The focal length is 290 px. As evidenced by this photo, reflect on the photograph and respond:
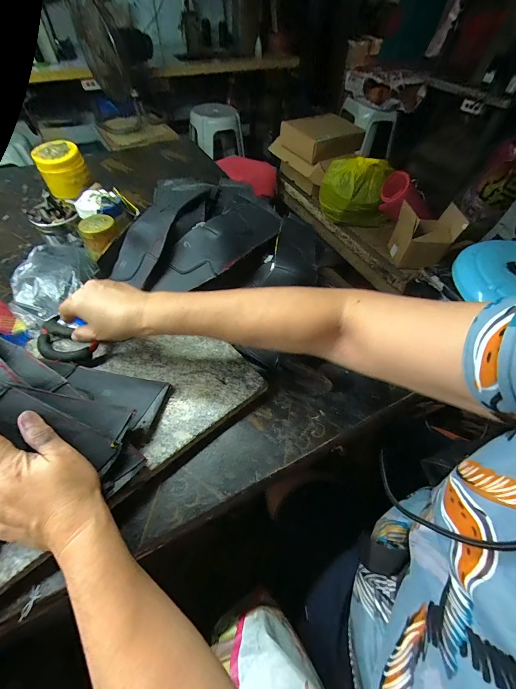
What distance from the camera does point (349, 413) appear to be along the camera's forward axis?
14.88 inches

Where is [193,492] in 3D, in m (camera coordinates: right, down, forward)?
(-0.073, 0.165, 0.323)

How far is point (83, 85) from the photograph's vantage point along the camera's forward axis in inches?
62.15

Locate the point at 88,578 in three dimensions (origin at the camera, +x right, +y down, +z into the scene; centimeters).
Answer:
(-13.2, 18.1, 22.3)

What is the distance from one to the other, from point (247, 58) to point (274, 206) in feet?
4.682

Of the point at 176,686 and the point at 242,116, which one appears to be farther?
the point at 242,116

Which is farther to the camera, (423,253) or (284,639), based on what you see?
(423,253)

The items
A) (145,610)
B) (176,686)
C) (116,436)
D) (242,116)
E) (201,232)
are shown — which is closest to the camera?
(176,686)

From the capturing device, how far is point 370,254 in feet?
3.389

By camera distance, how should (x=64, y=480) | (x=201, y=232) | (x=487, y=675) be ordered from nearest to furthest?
(x=487, y=675)
(x=64, y=480)
(x=201, y=232)

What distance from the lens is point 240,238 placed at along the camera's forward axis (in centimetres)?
46.2

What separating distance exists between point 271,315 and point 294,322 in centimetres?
2.5

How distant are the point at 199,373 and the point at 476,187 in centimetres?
181.7

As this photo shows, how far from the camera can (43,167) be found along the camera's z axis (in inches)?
24.53

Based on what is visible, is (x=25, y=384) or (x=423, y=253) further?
(x=423, y=253)

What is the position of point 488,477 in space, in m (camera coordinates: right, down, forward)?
(0.166, 0.095, 0.207)

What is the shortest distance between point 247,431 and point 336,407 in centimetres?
12.1

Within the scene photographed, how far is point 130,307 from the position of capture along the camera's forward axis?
31.9cm

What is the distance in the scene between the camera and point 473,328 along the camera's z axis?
0.206 metres

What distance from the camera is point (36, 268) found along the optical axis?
45.4 centimetres

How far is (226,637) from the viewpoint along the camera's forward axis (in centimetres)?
36.6

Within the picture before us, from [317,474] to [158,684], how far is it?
41.3 cm

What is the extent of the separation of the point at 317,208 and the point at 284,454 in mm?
1147
